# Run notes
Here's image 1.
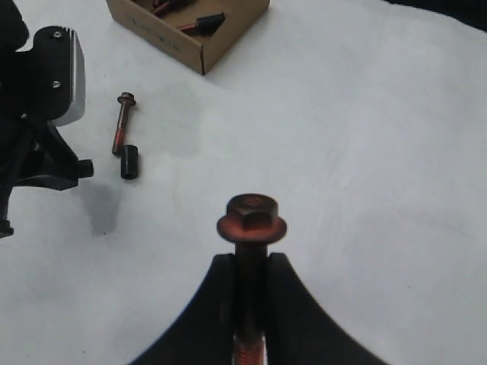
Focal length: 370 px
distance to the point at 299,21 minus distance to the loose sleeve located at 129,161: 118 millimeters
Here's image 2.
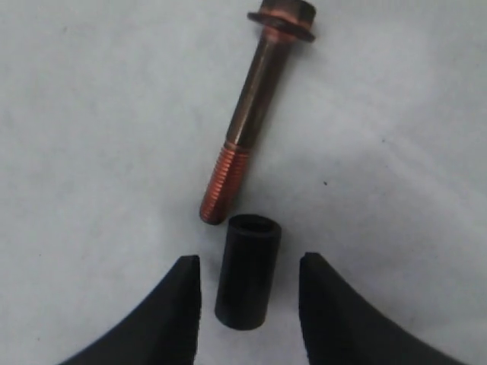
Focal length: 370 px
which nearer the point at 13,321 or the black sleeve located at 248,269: the black sleeve located at 248,269
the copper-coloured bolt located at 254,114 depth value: 118 millimeters
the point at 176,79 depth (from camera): 127 millimeters
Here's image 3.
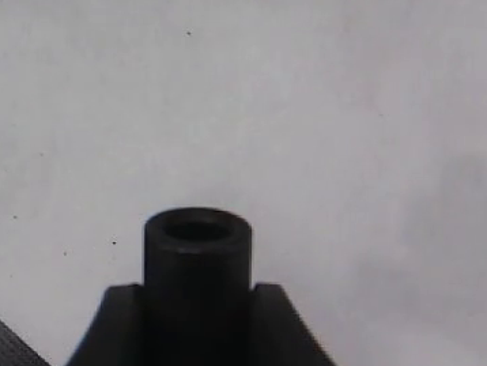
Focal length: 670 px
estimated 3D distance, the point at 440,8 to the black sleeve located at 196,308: 258 millimeters
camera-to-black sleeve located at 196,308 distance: 103 millimeters
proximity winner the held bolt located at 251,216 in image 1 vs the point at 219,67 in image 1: the held bolt located at 251,216 in image 1
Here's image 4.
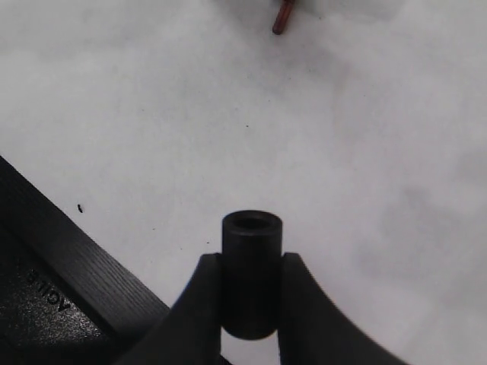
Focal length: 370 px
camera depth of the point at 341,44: 330 millimeters
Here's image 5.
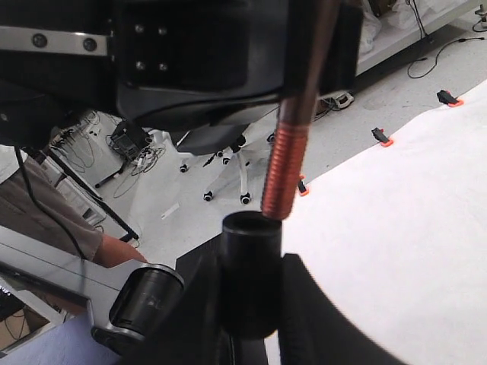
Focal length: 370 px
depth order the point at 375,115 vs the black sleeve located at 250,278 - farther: the point at 375,115
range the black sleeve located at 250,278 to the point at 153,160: 3782 millimeters
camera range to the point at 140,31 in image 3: 320 millimeters
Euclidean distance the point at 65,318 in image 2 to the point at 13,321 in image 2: 22 millimeters
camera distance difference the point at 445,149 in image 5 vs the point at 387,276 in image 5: 108 millimeters
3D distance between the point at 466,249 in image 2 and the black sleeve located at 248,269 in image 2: 77 millimeters
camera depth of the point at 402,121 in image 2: 125 millimeters
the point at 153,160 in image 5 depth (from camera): 3760 millimeters
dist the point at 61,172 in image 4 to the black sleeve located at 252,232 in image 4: 299 millimeters
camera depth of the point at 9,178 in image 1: 238 millimeters
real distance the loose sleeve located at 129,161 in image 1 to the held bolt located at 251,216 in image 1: 328 millimeters
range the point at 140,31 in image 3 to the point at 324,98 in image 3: 94 millimeters
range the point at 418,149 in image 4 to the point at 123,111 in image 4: 260 millimeters
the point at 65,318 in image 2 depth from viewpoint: 147 millimeters
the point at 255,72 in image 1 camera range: 479 millimeters
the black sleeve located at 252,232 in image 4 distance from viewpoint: 101 millimeters
